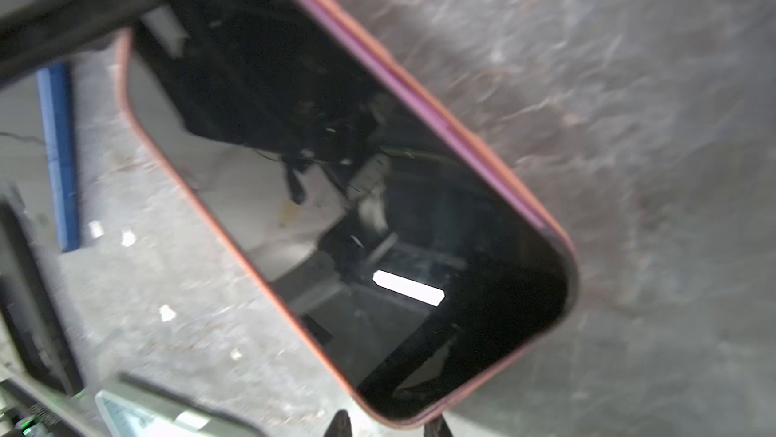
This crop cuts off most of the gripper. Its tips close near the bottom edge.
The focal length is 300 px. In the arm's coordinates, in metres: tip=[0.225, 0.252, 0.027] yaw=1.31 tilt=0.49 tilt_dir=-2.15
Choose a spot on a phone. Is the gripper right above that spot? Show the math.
Phone: pixel (408, 262)
Going straight down, the gripper lands at: (391, 412)
Gap right in the picture ≈ 0.004 m
Gap up in the picture ≈ 0.050 m
Picture right, in the arm's axes = (cos(yaw), sin(yaw)) = (cos(1.31), sin(1.31)) = (0.258, 0.966)
Picture up, in the arm's axes = (-sin(yaw), cos(yaw)) = (-0.966, 0.258)
Move = gap right · picture right + gap up · picture up = 0.004 · (0.258, 0.966) + 0.050 · (-0.966, 0.258) = (-0.047, 0.017) m
New position = tip + move = (0.225, 0.252) + (-0.047, 0.017) = (0.178, 0.269) m
Distance to move = √((-0.047)² + 0.017²) = 0.050 m
Lined up (within 0.02 m)? 0.050 ≥ 0.02, so no
